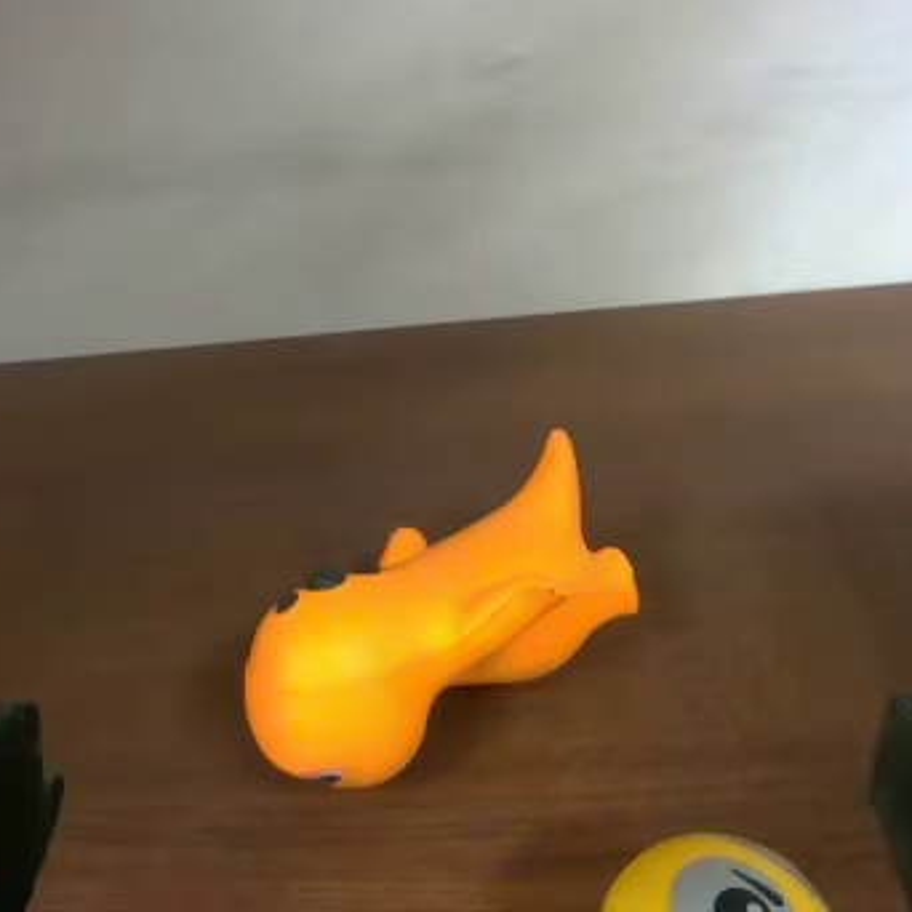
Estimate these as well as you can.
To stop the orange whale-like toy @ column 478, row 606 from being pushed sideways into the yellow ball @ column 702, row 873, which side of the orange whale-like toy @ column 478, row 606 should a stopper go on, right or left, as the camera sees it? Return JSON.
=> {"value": "right"}
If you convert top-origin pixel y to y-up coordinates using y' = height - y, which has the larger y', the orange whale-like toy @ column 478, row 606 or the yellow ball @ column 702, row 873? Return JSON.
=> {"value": "the orange whale-like toy"}
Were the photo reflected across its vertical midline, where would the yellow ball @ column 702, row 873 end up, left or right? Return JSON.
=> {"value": "left"}
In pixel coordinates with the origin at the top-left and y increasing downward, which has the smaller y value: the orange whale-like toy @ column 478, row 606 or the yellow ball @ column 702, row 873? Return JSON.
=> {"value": "the orange whale-like toy"}
